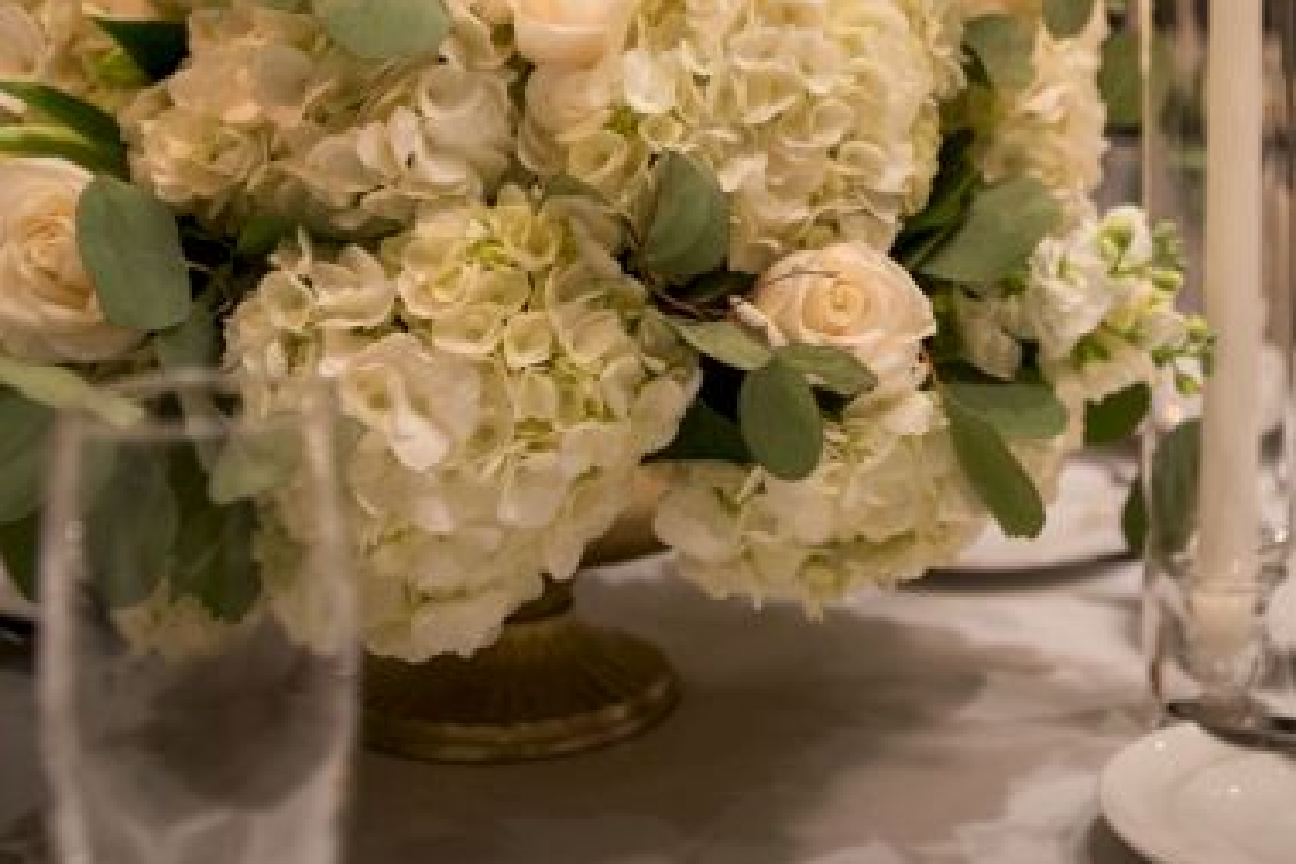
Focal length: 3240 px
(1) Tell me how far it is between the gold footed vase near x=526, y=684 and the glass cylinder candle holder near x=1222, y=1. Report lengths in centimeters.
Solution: 32.7 centimetres
